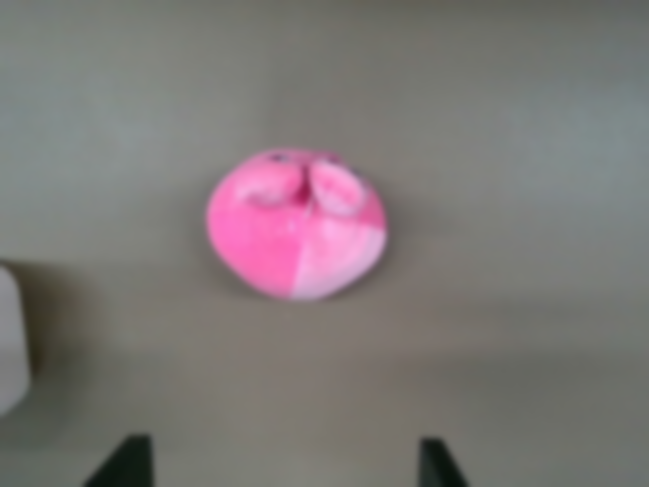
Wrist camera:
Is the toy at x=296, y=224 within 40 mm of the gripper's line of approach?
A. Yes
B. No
B
